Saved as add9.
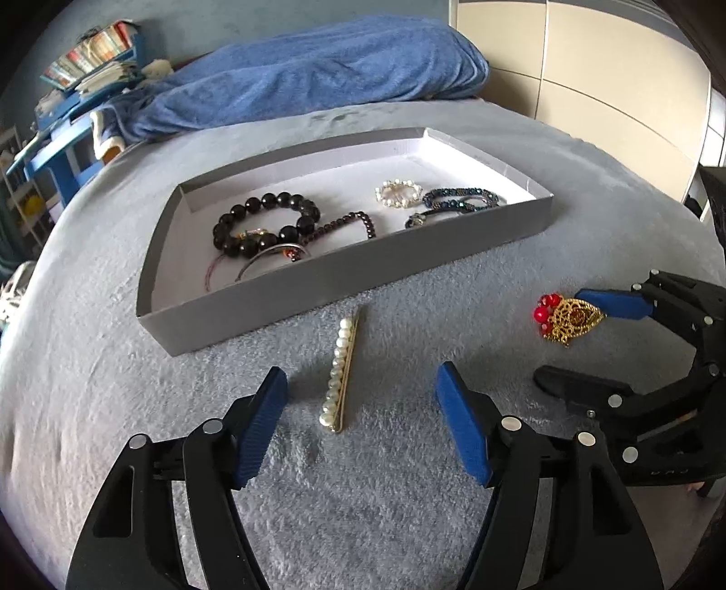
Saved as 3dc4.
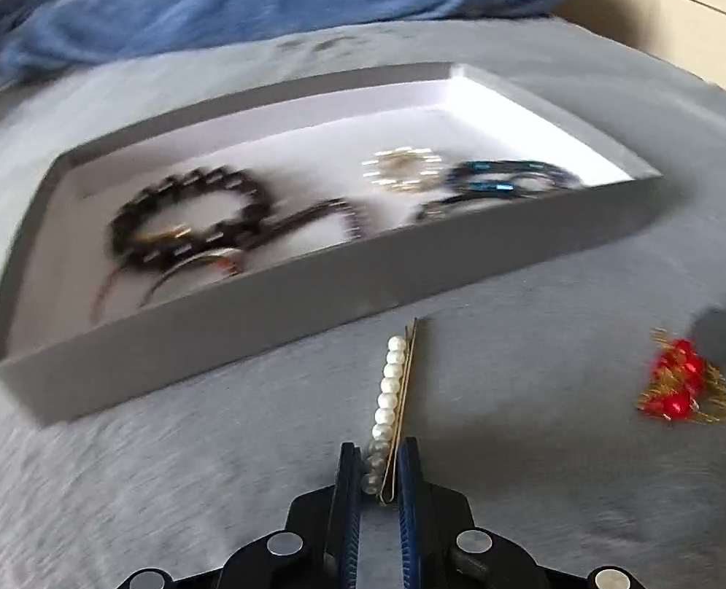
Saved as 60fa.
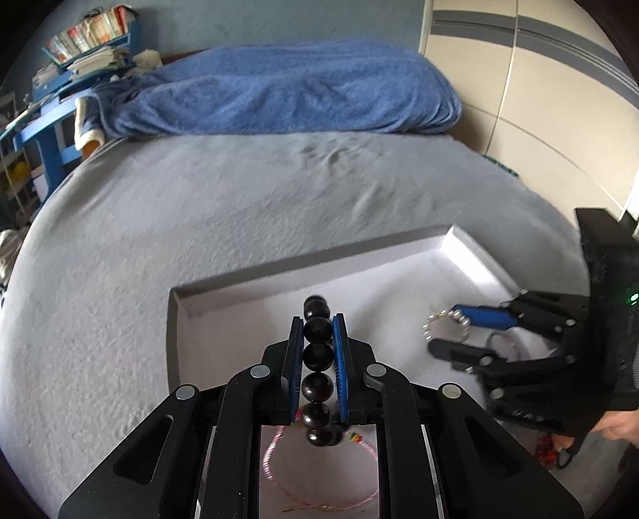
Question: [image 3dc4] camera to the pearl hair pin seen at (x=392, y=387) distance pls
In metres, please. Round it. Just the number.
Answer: 0.14

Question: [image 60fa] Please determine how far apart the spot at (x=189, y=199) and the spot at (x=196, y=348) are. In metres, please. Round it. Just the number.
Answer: 0.24

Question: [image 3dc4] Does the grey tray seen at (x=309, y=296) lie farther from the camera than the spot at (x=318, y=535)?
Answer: yes

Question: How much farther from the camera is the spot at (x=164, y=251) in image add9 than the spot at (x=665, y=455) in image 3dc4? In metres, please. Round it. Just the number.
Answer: 0.05

